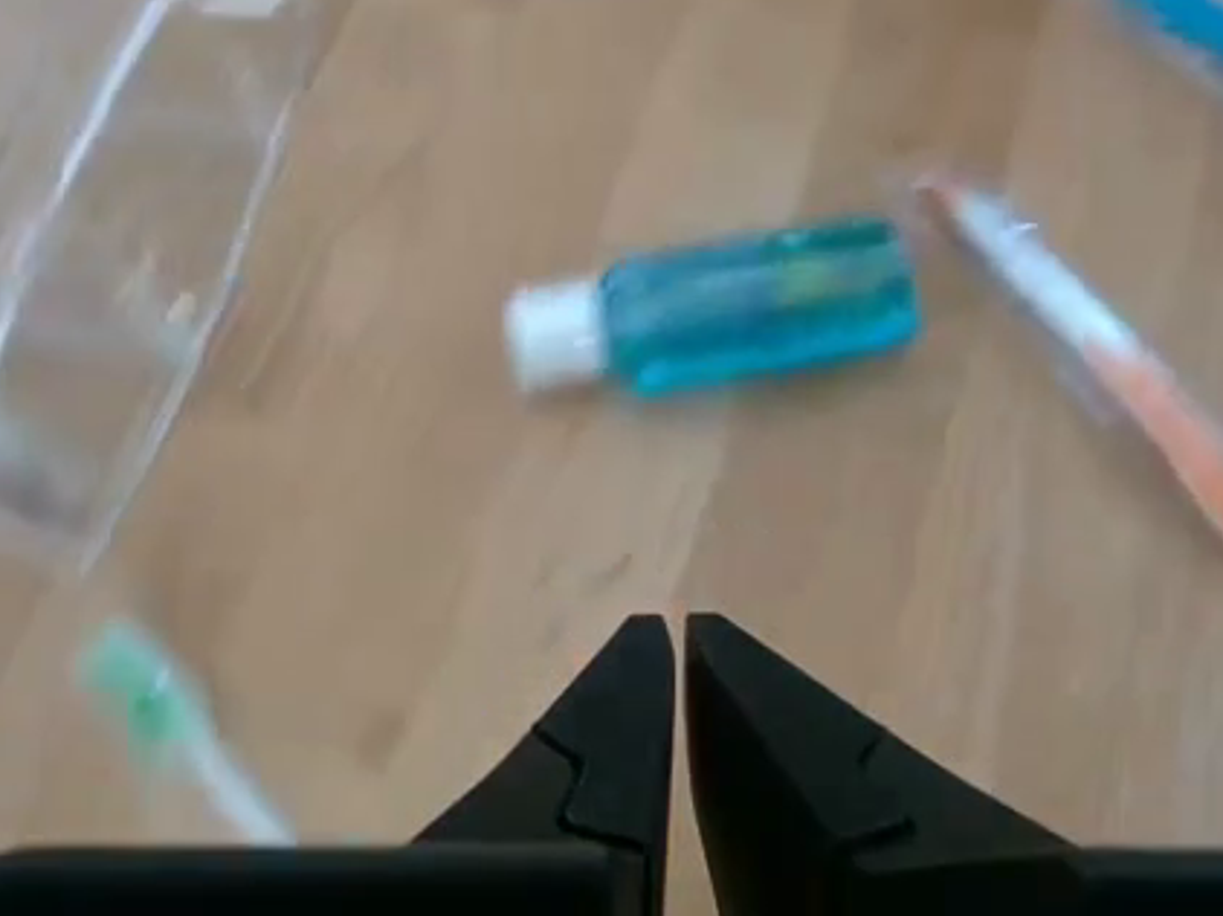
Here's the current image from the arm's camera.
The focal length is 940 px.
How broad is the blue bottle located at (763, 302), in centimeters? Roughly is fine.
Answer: 3 centimeters
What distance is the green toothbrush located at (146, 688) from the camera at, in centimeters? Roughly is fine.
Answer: 20 centimeters
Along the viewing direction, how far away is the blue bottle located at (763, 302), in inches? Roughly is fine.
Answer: 8 inches
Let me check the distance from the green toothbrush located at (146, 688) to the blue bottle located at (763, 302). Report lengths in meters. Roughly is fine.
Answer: 0.16 meters
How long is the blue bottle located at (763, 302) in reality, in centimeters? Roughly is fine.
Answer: 9 centimeters
